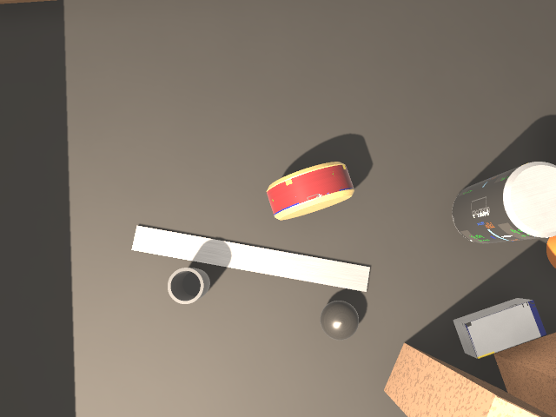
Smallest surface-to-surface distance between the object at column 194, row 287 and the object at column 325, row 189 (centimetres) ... 9.1
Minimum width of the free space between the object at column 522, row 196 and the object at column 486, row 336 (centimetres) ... 6.5
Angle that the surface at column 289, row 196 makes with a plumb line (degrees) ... 54
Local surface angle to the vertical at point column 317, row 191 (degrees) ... 89
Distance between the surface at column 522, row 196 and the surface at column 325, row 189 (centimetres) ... 16.8
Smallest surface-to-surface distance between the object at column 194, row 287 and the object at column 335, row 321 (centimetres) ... 12.0
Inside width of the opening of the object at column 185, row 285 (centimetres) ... 2.8
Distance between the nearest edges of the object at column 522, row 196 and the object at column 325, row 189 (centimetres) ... 11.6
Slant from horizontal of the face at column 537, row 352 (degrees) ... 90
